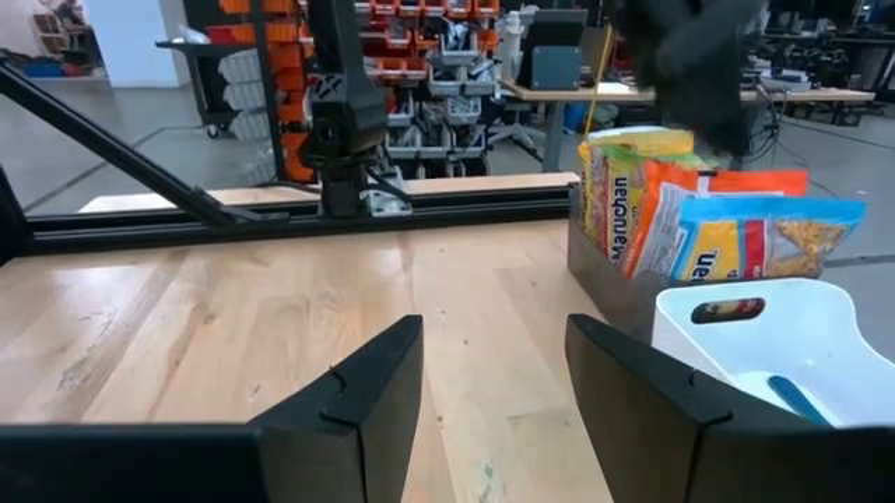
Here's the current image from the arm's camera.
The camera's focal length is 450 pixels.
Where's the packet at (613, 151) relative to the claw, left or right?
right
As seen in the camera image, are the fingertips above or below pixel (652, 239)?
below
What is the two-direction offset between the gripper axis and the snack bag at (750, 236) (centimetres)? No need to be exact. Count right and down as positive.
+19, +4
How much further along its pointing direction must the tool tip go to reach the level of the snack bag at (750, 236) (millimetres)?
190
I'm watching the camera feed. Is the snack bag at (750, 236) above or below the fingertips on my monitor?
above
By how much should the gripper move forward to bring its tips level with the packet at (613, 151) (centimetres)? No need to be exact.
35
